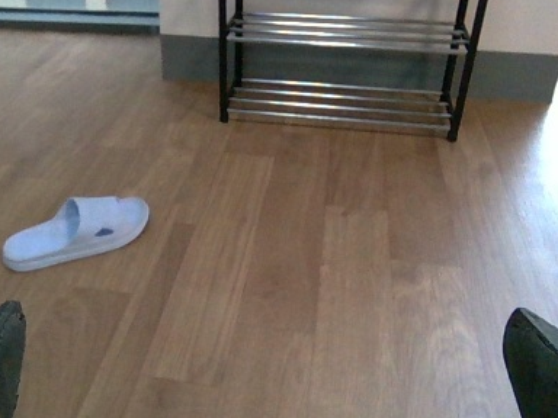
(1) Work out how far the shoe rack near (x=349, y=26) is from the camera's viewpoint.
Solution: 134.1cm
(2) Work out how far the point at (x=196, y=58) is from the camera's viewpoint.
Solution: 143.2cm
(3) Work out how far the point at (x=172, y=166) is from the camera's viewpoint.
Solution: 113.3cm
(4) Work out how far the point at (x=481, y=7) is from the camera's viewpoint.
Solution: 118.7cm
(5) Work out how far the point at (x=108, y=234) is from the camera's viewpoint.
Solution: 90.7cm
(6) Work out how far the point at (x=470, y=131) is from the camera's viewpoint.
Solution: 130.6cm
